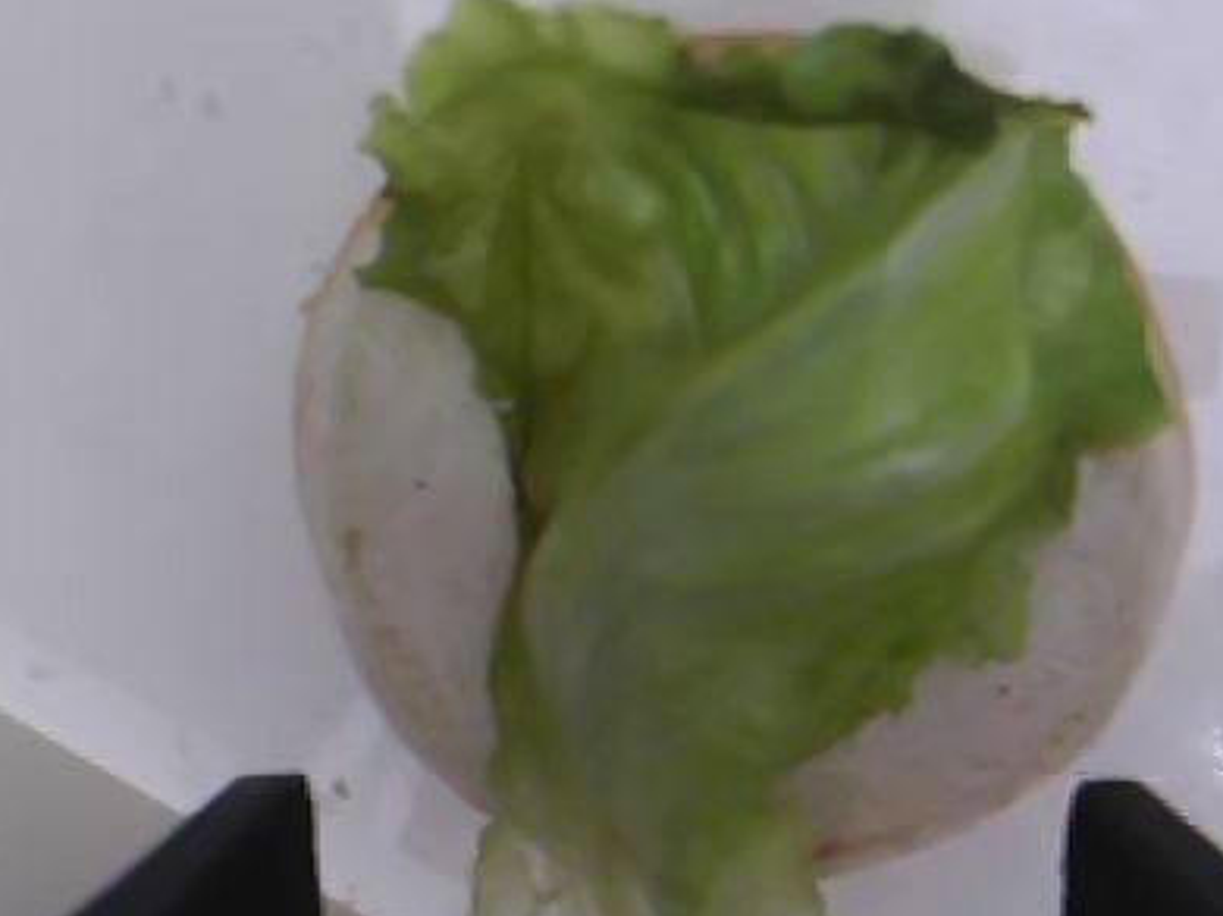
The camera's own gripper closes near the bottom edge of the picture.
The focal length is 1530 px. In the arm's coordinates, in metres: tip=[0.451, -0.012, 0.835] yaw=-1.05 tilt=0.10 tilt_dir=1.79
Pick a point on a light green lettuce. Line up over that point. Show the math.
Light green lettuce: at (751, 497)
Where the gripper would land: (717, 745)
Gap right in the picture ≈ 0.002 m
Gap up in the picture ≈ 0.026 m
Picture right, in the arm's axes = (cos(yaw), sin(yaw)) = (cos(-1.05), sin(-1.05)) = (0.498, -0.867)
Picture up, in the arm's axes = (-sin(yaw), cos(yaw)) = (0.867, 0.498)
Move = gap right × picture right + gap up × picture up = 0.002 × (0.498, -0.867) + 0.026 × (0.867, 0.498) = (0.024, 0.011) m
New position = tip + move = (0.451, -0.012) + (0.024, 0.011) = (0.475, -0.001) m
Length of the move = √(0.024² + 0.011²) = 0.026 m
Lined up to begin with (within 0.02 m)? 0.026 ≥ 0.02, so no
